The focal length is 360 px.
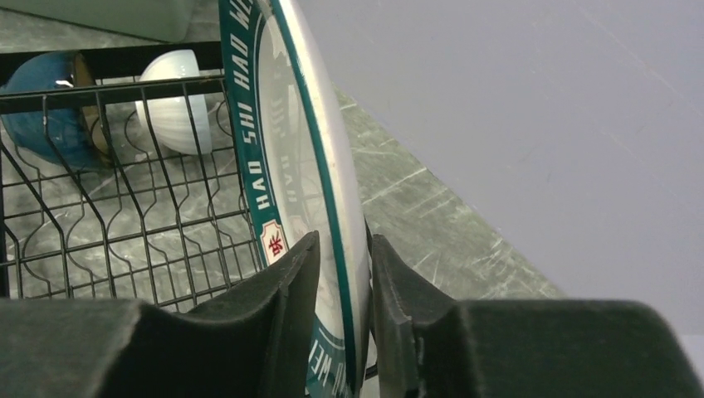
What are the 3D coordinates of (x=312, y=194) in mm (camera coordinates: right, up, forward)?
(-25, 2, 194)

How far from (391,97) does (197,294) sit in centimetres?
36.4

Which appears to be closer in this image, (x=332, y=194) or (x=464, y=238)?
(x=332, y=194)

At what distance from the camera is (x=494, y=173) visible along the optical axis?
49.5cm

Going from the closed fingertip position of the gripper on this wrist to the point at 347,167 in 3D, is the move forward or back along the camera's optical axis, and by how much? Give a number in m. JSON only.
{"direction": "back", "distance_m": 0.045}

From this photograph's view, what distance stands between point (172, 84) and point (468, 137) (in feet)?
1.215

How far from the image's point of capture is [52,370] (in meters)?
0.030

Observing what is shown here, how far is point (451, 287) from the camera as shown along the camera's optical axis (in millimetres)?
508

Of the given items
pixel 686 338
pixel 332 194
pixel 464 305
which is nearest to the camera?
pixel 464 305

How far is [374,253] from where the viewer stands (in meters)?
0.118

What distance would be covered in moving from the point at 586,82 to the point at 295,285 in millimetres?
372

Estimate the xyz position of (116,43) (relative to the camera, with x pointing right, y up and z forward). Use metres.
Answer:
(-0.331, 0.211, 0.488)

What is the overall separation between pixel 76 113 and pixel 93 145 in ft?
0.113

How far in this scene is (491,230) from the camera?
0.563 metres

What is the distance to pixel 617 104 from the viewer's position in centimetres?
34.2

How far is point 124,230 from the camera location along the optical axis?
41.2cm

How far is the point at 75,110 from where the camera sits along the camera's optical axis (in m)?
0.325

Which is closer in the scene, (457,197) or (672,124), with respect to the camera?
(672,124)

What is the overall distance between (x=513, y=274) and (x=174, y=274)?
46.8cm

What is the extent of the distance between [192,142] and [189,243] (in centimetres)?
12.2

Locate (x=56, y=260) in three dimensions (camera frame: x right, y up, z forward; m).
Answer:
(-0.324, -0.068, 0.382)

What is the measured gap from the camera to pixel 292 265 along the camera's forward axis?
0.348 ft

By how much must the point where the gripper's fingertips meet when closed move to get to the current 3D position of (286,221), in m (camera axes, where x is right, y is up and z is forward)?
(-0.042, 0.003, 0.087)

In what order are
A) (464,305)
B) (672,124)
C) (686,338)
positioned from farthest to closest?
1. (686,338)
2. (672,124)
3. (464,305)

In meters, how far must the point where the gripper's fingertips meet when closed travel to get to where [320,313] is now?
0.056

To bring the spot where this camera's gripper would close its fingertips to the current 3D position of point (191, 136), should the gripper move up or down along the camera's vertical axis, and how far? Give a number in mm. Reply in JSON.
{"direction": "up", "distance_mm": 85}

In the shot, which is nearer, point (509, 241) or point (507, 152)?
point (507, 152)
